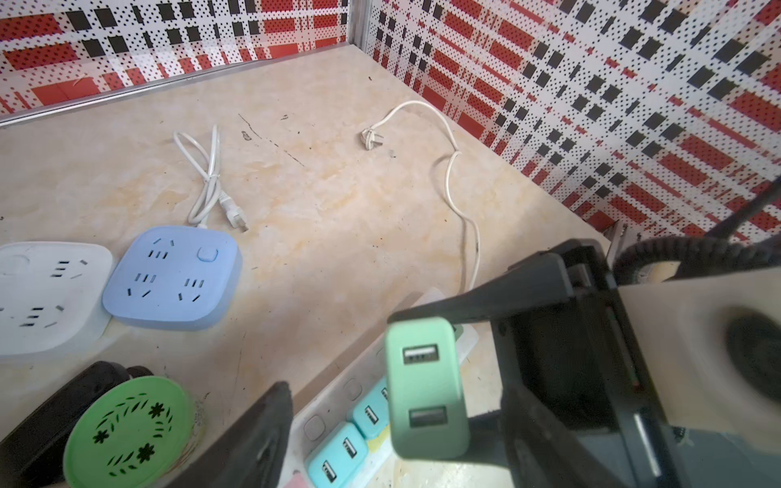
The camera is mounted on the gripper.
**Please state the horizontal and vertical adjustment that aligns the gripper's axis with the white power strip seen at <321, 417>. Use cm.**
6.5 cm to the left, 15.0 cm down

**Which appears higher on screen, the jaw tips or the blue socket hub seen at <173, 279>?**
The blue socket hub seen at <173, 279>

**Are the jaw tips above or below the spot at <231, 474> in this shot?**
Above

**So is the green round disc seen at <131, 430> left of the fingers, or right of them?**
Left

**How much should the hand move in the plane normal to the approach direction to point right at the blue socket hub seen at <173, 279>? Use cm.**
21.6 cm to the left, 6.3 cm down

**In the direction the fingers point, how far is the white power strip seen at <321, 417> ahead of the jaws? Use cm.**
8.9 cm

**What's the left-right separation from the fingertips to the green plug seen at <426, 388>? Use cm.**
1.1 cm to the right

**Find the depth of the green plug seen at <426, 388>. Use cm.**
9.0 cm

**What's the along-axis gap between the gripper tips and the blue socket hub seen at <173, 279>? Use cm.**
16.5 cm

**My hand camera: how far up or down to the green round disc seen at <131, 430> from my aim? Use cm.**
11.0 cm down

